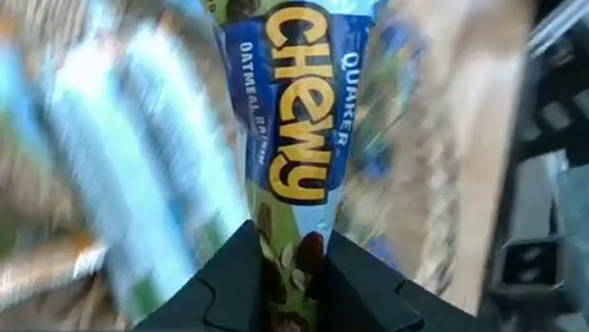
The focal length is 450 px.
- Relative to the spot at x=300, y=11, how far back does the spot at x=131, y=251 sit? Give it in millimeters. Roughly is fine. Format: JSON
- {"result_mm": 98}
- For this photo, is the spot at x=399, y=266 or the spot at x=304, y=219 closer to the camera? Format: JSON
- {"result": "spot at x=304, y=219"}
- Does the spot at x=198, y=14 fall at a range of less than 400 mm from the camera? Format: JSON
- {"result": true}
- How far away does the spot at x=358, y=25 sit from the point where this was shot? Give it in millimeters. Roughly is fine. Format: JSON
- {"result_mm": 77}
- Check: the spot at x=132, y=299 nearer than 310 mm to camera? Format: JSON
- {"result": true}
